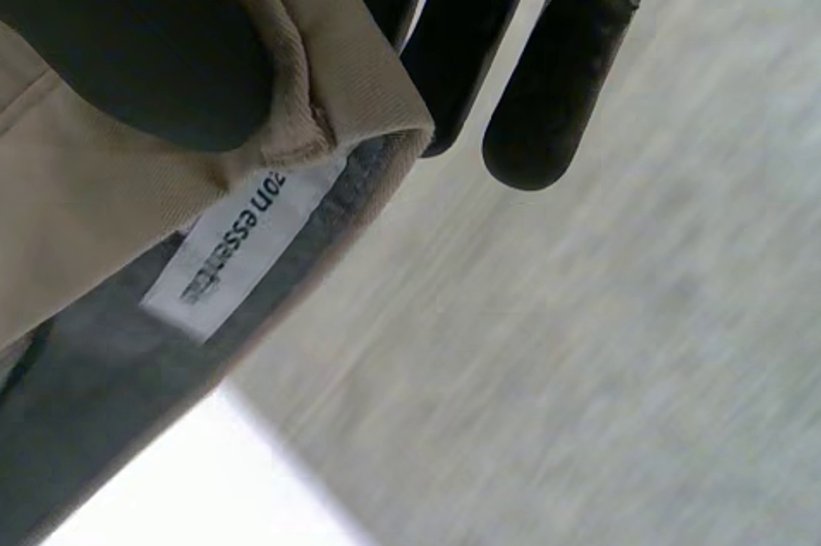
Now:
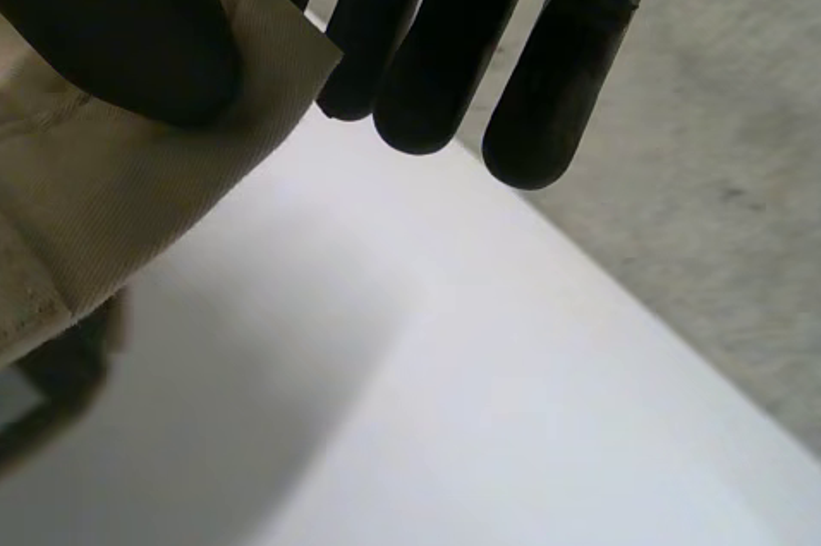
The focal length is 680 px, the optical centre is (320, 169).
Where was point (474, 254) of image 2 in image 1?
out of view
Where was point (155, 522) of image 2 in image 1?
out of view
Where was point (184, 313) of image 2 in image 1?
out of view
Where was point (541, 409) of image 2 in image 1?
out of view
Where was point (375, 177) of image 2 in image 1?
out of view
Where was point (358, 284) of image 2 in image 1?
out of view
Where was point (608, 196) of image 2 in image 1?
out of view
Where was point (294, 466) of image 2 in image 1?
out of view
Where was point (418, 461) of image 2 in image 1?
out of view
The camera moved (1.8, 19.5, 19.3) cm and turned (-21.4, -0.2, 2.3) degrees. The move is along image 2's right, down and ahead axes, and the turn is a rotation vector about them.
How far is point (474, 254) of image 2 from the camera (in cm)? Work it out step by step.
Match in image 1: out of view, so can't triangulate
Depth by eye ≈ 42.5 cm
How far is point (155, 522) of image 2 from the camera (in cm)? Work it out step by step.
Match in image 1: out of view, so can't triangulate
Depth by eye ≈ 20.5 cm
